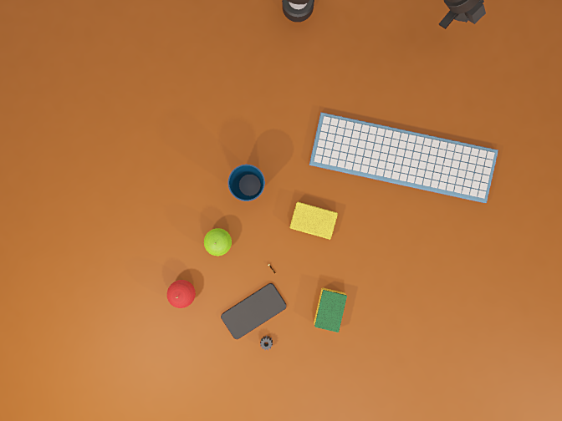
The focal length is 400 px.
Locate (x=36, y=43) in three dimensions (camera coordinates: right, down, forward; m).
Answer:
(-0.609, -0.418, 0.995)

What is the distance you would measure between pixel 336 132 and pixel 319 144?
50mm

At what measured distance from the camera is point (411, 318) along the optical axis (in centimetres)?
98.5

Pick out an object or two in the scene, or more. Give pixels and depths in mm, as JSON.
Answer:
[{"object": "cube", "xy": [476, 12], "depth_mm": 854}, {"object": "sponge", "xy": [314, 220], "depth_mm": 961}, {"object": "cup", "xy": [246, 182], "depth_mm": 985}, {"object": "phone", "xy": [253, 311], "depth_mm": 982}]

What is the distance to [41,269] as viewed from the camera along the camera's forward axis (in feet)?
3.27

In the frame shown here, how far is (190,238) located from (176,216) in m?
0.06

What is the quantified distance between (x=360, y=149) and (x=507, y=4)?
503mm

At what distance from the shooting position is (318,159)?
969 mm

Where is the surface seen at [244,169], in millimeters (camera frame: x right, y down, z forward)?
(-85, -95, 938)

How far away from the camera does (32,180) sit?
99.6 centimetres

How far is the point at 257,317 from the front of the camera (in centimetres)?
98.2

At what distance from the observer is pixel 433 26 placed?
98.1cm

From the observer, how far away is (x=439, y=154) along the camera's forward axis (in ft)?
3.17

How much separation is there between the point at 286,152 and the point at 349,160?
0.15 m

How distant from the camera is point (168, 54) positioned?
0.99 m
